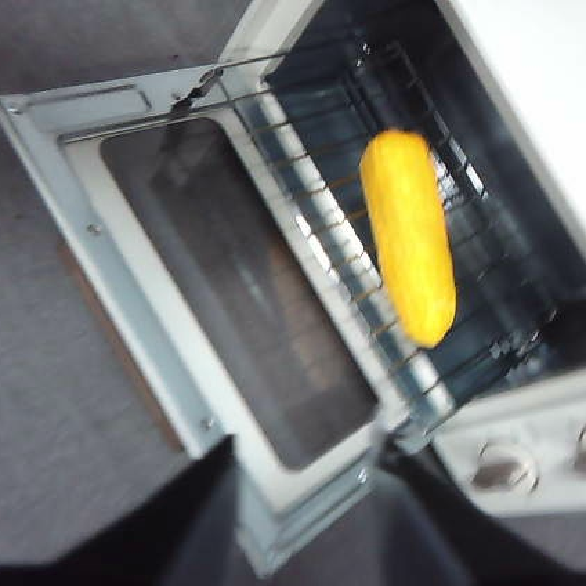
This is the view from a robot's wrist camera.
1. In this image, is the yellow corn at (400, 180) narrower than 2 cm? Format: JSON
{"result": false}
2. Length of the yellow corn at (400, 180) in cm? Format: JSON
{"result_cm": 13.0}
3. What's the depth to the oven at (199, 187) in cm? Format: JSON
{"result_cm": 42.3}
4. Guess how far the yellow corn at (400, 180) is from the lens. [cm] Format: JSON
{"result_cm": 36.1}
